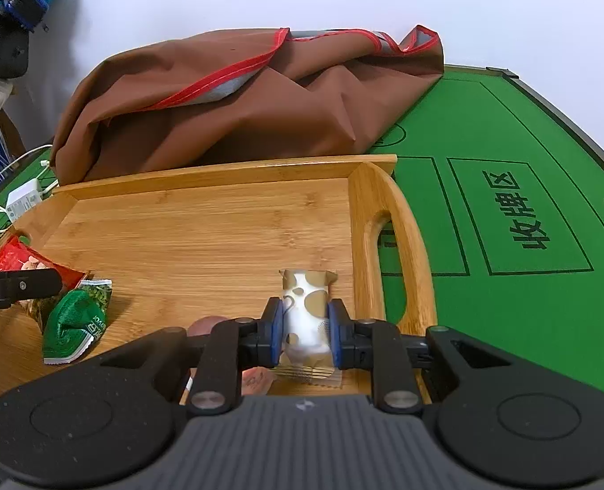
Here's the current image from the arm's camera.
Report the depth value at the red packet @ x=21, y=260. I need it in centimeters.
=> 17.6 cm
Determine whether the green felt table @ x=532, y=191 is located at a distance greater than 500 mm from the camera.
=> no
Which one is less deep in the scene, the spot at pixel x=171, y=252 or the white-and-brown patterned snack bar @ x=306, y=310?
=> the white-and-brown patterned snack bar @ x=306, y=310
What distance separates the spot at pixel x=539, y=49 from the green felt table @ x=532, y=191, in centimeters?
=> 55.4 cm
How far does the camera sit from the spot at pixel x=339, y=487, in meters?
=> 0.038 m
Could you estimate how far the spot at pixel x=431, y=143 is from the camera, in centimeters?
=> 33.2 cm
